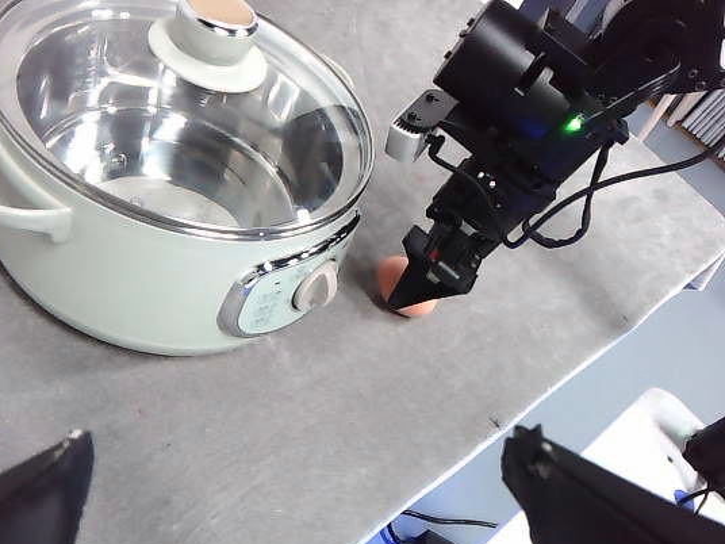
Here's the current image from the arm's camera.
For the lid @ [185, 114] to line up with the gripper, a person would need to move it in this view to the right.
In image terms, the vertical direction the pot @ [173, 154] must move to reach the egg @ [392, 267] is down.
To align with the gripper, the egg @ [392, 267] must be shifted in the image frame to the left.
The side of the image the egg @ [392, 267] must move toward to reach the pot @ [173, 154] is the left.
Along the image's vertical axis, the lid @ [185, 114] is displaced from the egg @ [392, 267] in this direction: up.
